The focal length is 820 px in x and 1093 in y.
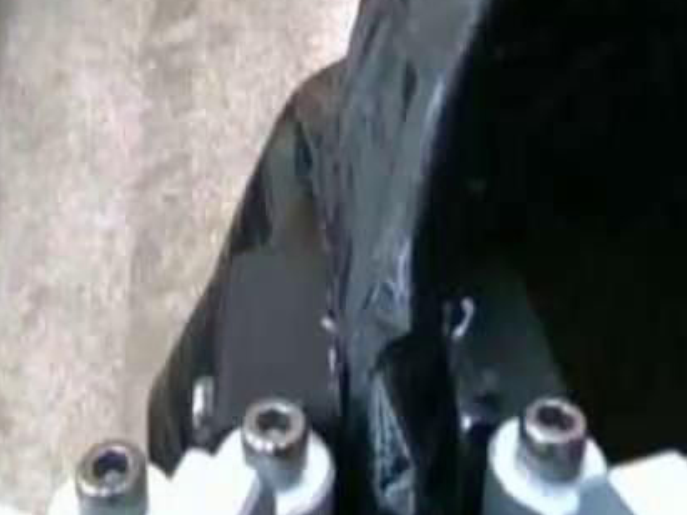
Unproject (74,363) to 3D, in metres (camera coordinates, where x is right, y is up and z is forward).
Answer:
(-0.199, -0.058, 0.591)

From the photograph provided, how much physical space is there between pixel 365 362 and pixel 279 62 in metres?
0.62

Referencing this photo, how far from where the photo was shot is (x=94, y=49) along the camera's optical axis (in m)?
0.76

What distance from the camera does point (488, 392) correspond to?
4.11 inches

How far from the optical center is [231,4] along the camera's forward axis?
752 millimetres

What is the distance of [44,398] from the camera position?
1.904 feet

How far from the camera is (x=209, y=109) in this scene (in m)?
0.69

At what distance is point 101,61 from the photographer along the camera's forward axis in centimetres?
74.6

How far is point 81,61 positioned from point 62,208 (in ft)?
0.46

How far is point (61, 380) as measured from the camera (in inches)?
23.06

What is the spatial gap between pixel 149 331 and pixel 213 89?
0.617 feet

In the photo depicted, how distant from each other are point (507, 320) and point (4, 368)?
1.843ft

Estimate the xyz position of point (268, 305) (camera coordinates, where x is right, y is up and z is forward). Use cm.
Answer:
(-1.1, -0.5, 11.5)

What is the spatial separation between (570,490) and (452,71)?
0.139 feet

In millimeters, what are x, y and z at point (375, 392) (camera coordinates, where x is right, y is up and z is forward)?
(4, -12, 100)

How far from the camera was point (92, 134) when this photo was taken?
2.303 feet

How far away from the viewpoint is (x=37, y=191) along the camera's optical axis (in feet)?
2.23
